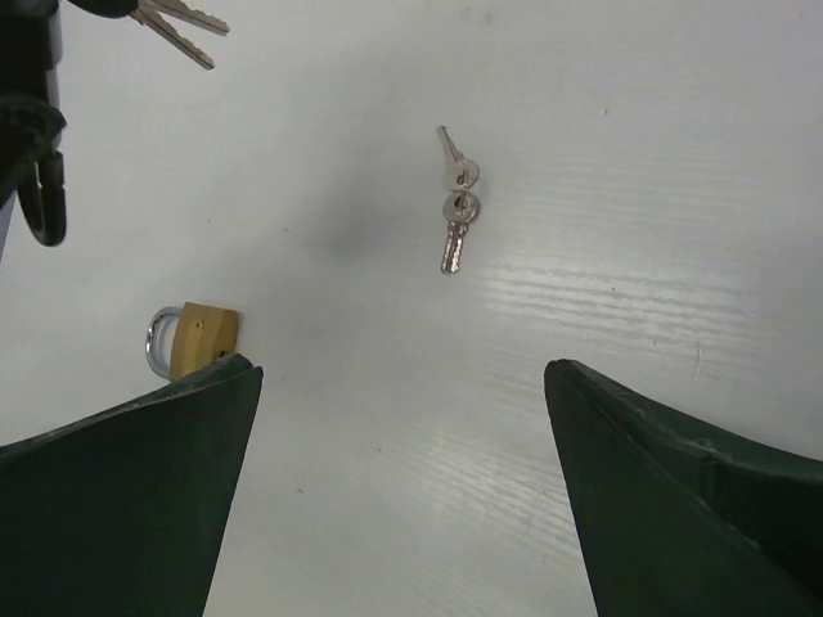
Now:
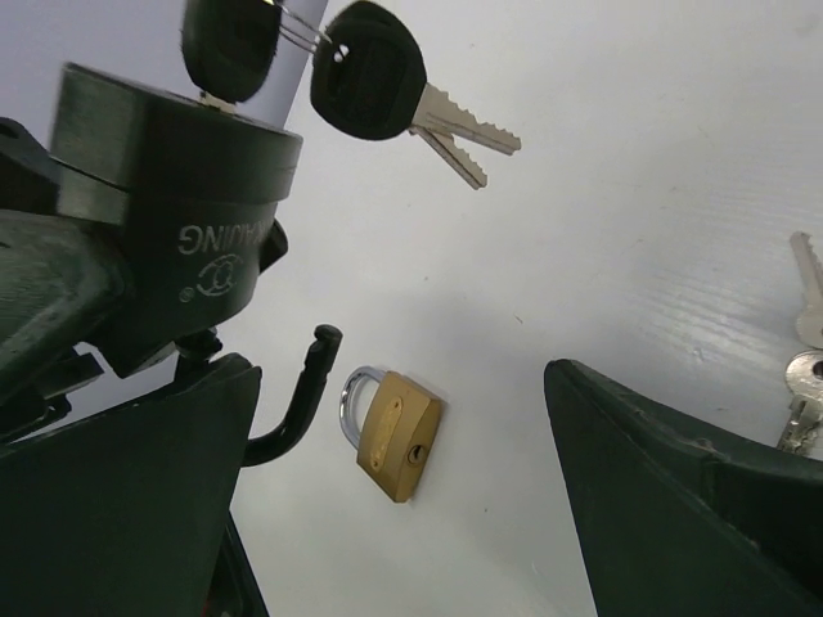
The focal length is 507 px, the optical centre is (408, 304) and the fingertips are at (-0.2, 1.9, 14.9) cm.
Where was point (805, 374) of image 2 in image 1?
[451, 207]
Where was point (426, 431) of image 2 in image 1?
[227, 338]
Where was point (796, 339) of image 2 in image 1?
[444, 187]
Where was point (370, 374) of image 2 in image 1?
[172, 312]
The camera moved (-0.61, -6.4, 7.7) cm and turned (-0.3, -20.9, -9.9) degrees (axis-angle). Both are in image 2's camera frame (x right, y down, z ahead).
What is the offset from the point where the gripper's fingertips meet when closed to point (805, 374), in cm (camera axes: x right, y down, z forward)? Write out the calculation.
Match in image 1: (451, 207)
Lens distortion: small
With the camera's turn undone = (451, 207) rotated by (0.3, 20.9, 9.9) degrees = (671, 220)
Disparity in y = 220 − 374 = -154 px
Pixels from centre = 220 − 304 = -84 px
Depth = (focal length × move down − pixels from centre × move ahead) / disparity = (507 × (-6.4) − (-84) × 7.7) / (-154) = (-3244.8 − (-646.8)) / (-154) = -2598 / (-154) = 16.9 cm
Right of the camera ≈ 13.5 cm
Down from the camera ≈ 2.4 cm
Offset = (right, down, depth) − fingertips = (13.5, 2.4, 16.9) − (-0.2, 1.9, 14.9) = (13.7, 0.5, 2.0) cm
Between the fingers? no
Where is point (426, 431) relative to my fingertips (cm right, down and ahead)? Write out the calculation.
Match in image 1: (227, 338)
Lens distortion: small
With the camera's turn undone = (227, 338) rotated by (0.3, 20.9, 9.9) degrees = (416, 319)
Disparity in y = 319 − 431 = -112 px
Pixels from centre = 319 − 304 = 15 px
Depth = (focal length × move down − pixels from centre × move ahead) / disparity = (507 × (-6.4) − 15 × 7.7) / (-112) = (-3244.8 − 115.5) / (-112) = -3360.3 / (-112) = 30.0 cm
Right of the camera = (x − centre x) × depth / focal length = (426 − 408) × 30.0 / 507 = 1.1 cm
Down from the camera = (y − centre y) × depth / focal length = (431 − 304) × 30.0 / 507 = 7.5 cm
Offset = (right, down, depth) − fingertips = (1.1, 7.5, 30.0) − (-0.2, 1.9, 14.9) = (1.3, 5.6, 15.1) cm
Between the fingers? no
